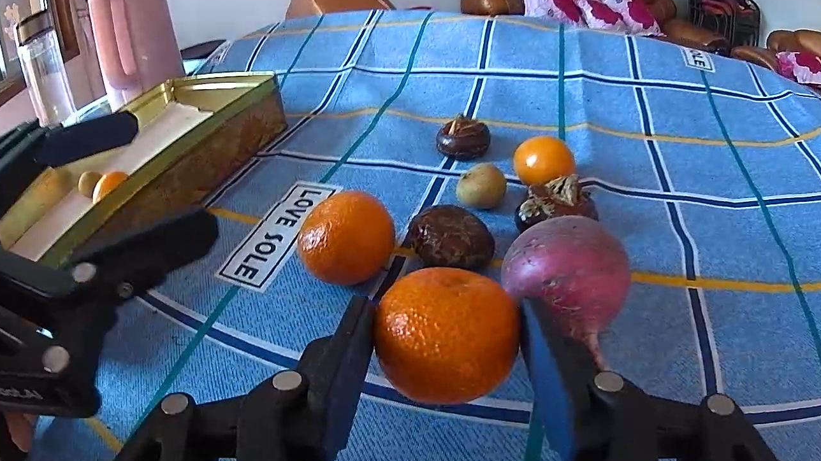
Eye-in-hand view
For someone facing the camera, would it be right to tell them the pink kettle is on their left compared to the tangerine seen at x=445, y=330?
Answer:
no
To crop the pink kettle out of this picture while leaving the tangerine seen at x=445, y=330 in, which edge, right or left, should the crop come from?
Answer:
left
If the true camera distance of the pink kettle were mistakenly recorded as the distance of the tangerine seen at x=445, y=330, would the recorded value for the tangerine seen at x=445, y=330 be too high or too low?
Answer:
too high
Cutting away the image from the bottom up, is the pink kettle gone before the tangerine seen at x=445, y=330?
Answer:
no
With equal real widths, which would appear wider in the image: the tangerine seen at x=445, y=330 or the pink kettle?
Answer:
the tangerine
